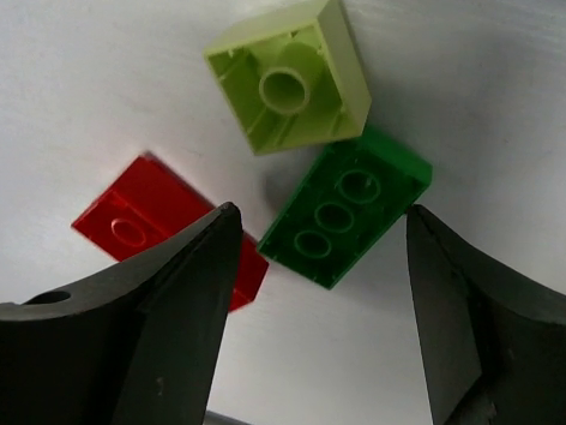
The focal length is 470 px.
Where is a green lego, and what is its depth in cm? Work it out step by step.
Position in the image: (285, 66)
Edges: (228, 100), (359, 60)
Size in the image = √((359 − 228)² + (100 − 60)²) = 137 px
Actual size ≈ 3.6 cm
Depth = focal length × actual size / size in the image = 470 × 3.6 / 137 = 12.4 cm
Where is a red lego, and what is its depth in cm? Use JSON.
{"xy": [149, 204], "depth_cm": 15.7}
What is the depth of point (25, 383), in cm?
5.3
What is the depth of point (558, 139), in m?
0.133
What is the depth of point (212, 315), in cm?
11.7
